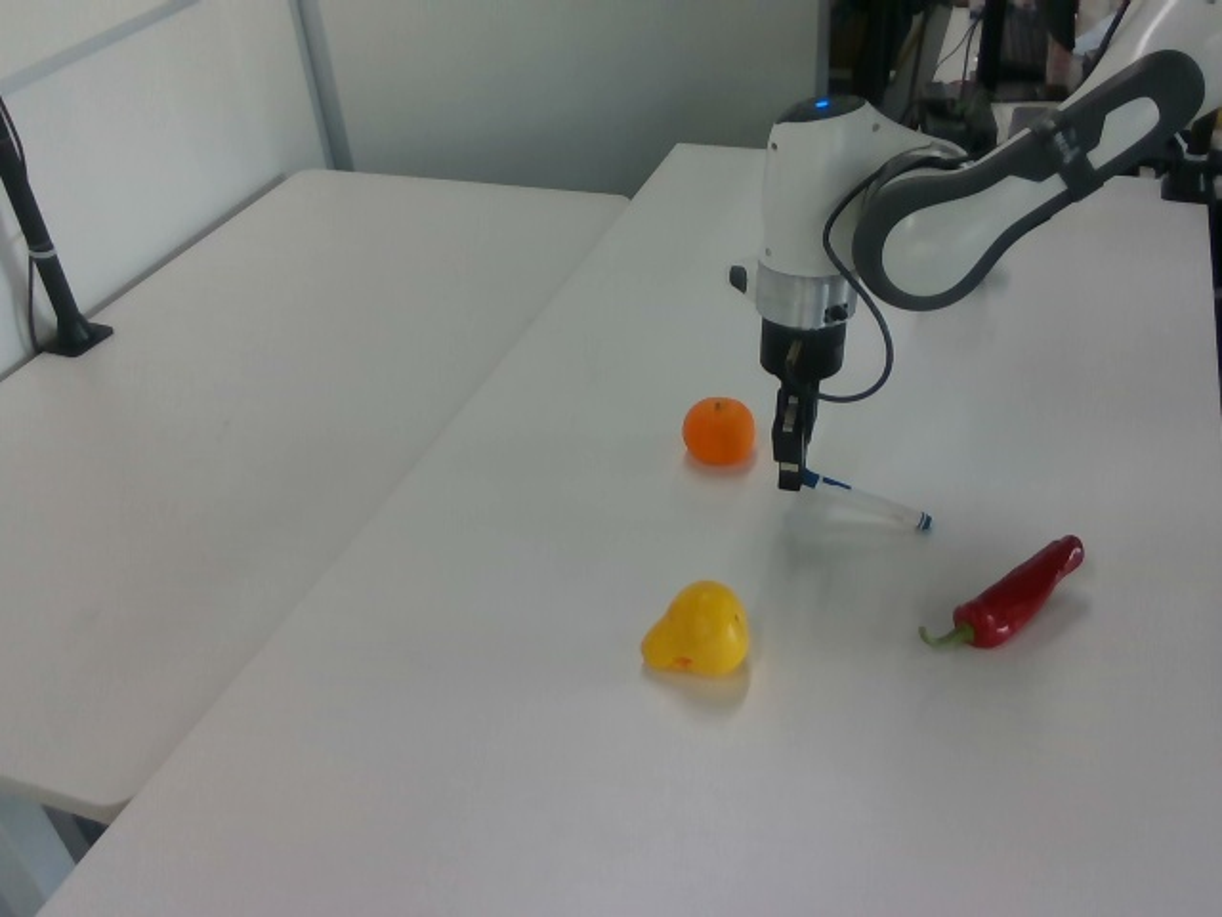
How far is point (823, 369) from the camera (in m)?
1.015
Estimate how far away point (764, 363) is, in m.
1.034
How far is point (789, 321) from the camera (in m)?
0.986
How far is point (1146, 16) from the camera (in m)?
0.812
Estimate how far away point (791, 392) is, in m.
1.025
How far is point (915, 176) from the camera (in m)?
0.865
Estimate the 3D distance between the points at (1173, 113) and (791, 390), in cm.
36.6
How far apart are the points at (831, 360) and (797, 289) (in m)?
0.081
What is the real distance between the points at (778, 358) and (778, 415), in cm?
6.6
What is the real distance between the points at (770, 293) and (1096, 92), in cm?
29.4
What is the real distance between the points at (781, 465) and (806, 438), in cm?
4.3
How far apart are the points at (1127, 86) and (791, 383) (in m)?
0.352
